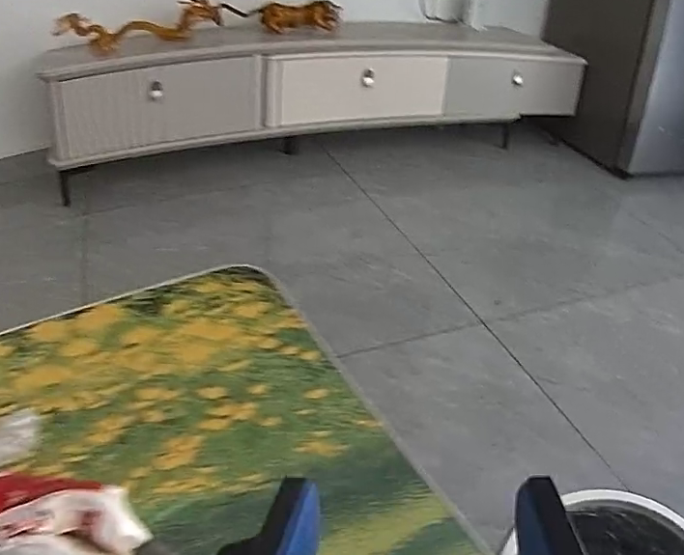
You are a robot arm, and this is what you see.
1. Not the pixel distance, the real one: how far is the spot at 389,546 from the spot at 188,0? Report lengths in centimeters. Just the number.
171
2. Guess how far the spot at 188,0 is from the lens. Report lengths in centimeters. Just the number.
161
3. What's the as-the-crow-flies distance from the spot at 381,135 to the spot at 500,303? Report lengths in centimeters. Just the number.
103
